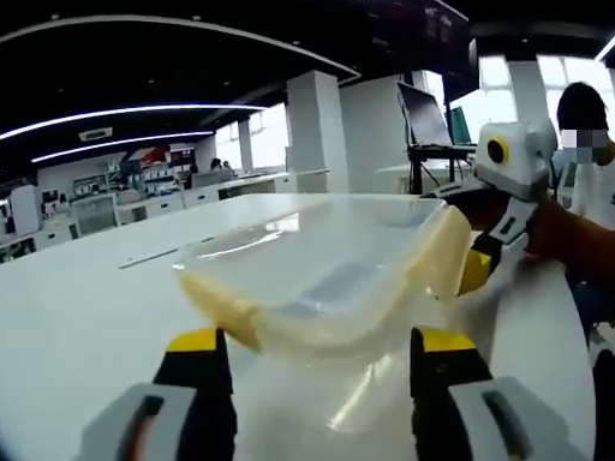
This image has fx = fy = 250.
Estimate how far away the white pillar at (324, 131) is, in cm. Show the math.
Actual size ≈ 101.8 cm
Edge pixels: (290, 135), (344, 130)
Apparent size = sqrt((344 - 290)^2 + (135 - 130)^2) = 54 px
Distance = focal length * actual size / apparent size = 250 * 101.8 / 54 = 471.3 cm
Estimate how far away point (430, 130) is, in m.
0.860
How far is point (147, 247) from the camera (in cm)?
45.4
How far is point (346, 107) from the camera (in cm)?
506.7
